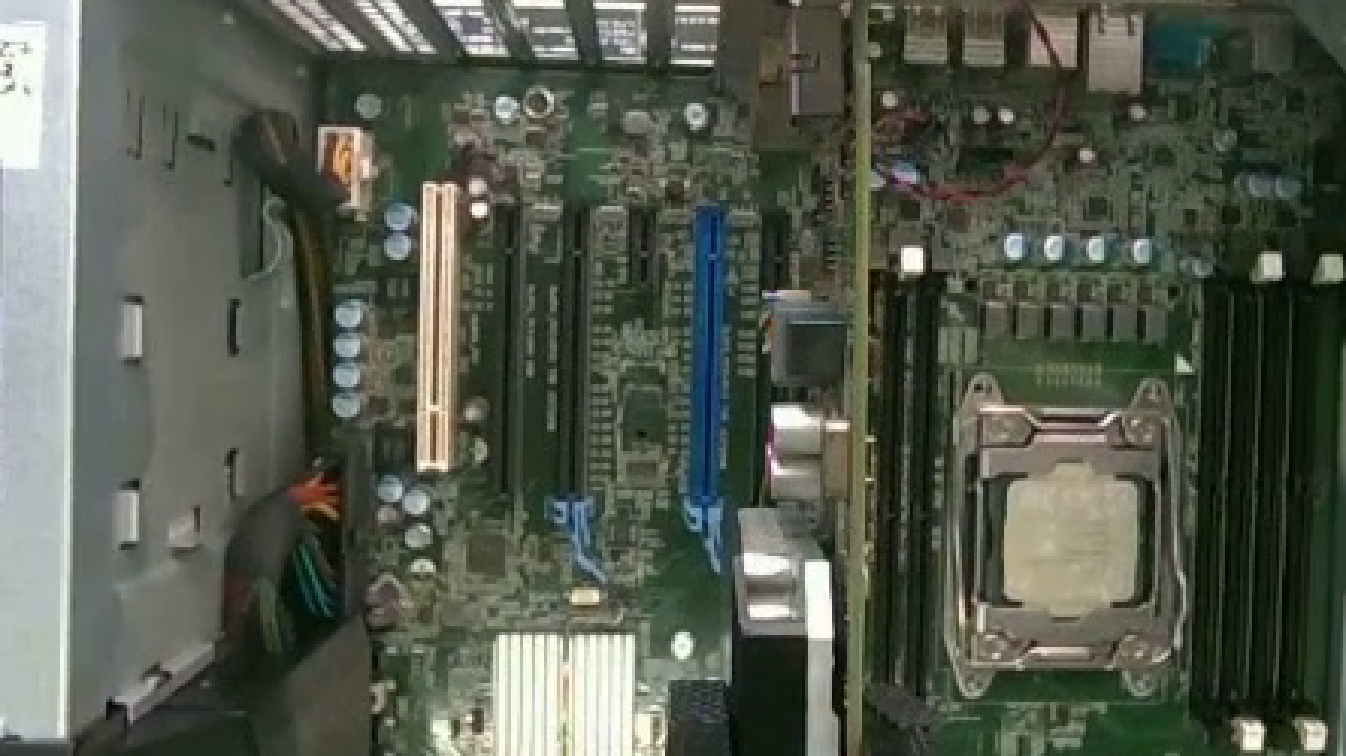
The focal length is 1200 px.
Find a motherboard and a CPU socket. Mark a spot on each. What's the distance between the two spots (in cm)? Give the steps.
Motherboard: pixel (573, 255), depth ≈ 36.4 cm
CPU socket: pixel (1063, 551), depth ≈ 37.4 cm
Difference in the image plane ≈ 17.8 cm
Depth difference = 37.4 - 36.4 = 1.0 cm
Straight-line distance = √(difference in the image plane² + depth difference²) = √(17.8² + 1.0²) = 17.8 cm
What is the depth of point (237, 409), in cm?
31.0
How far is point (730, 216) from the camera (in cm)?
37.3
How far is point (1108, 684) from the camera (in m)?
0.383
